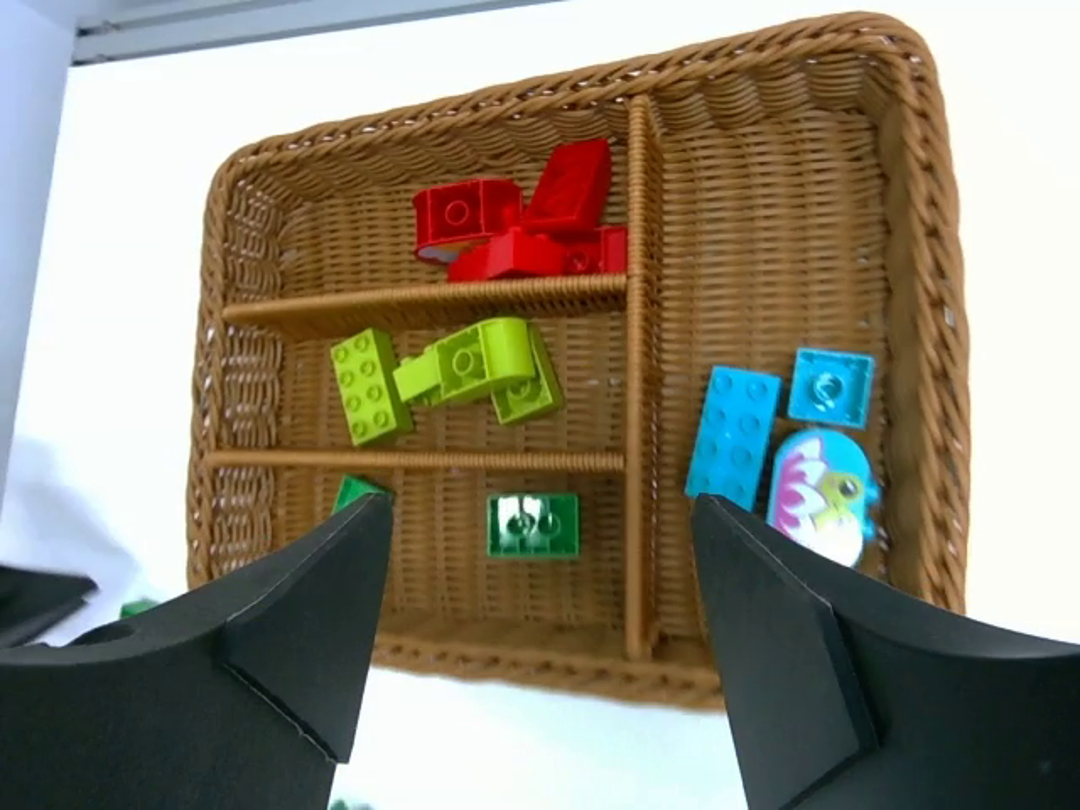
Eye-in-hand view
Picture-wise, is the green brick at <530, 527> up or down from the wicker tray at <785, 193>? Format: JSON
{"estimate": "down"}
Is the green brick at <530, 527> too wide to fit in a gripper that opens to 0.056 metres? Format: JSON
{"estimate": false}
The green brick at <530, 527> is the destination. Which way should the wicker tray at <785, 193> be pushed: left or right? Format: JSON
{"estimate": "left"}
